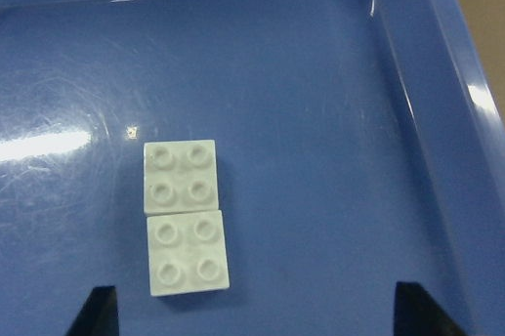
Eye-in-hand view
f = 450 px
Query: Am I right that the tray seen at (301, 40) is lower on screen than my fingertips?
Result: No
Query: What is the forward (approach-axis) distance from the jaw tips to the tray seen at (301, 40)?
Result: 9.8cm
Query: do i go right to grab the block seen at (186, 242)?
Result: No
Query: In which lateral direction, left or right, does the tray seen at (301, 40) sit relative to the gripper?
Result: Right
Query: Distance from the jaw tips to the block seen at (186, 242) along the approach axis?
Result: 3.0cm
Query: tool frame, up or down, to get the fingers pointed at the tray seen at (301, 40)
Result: Up
